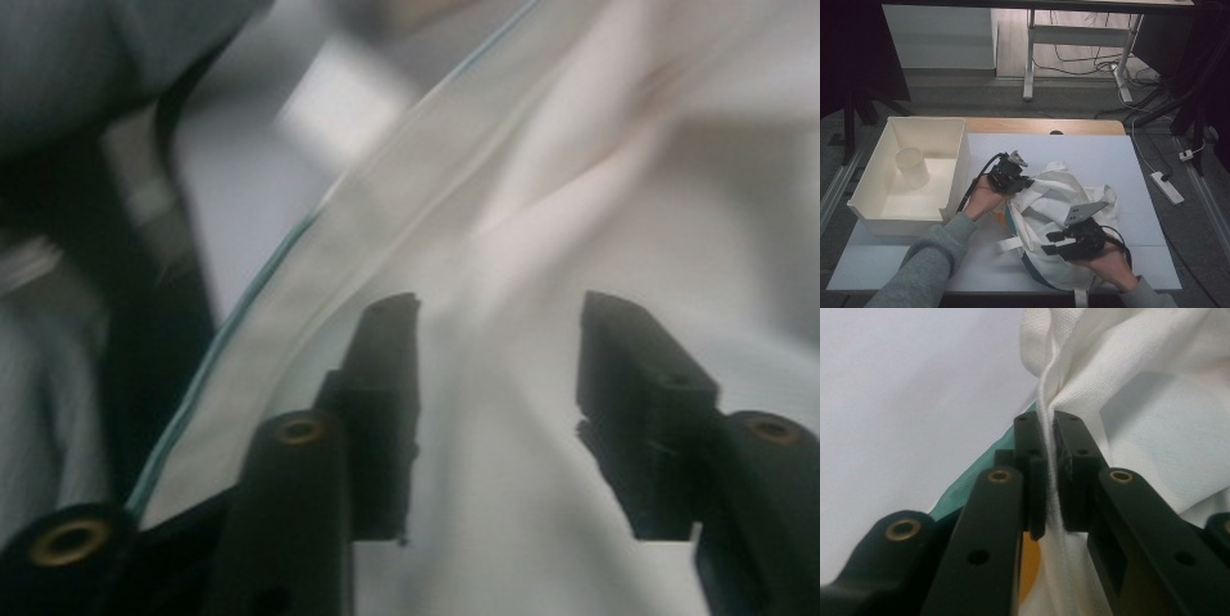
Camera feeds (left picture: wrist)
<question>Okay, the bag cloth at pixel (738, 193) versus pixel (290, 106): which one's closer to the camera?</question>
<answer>The bag cloth at pixel (738, 193), it seems.</answer>
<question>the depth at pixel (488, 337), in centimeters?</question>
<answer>18.8 cm.</answer>
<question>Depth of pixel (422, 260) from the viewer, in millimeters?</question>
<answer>Maybe 206 mm.</answer>
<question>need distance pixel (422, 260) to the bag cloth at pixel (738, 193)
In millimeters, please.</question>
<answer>Around 115 mm, point to point.</answer>
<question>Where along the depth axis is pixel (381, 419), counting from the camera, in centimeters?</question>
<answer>About 7.7 cm from the camera.</answer>
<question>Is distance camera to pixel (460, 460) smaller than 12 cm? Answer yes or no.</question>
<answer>no</answer>
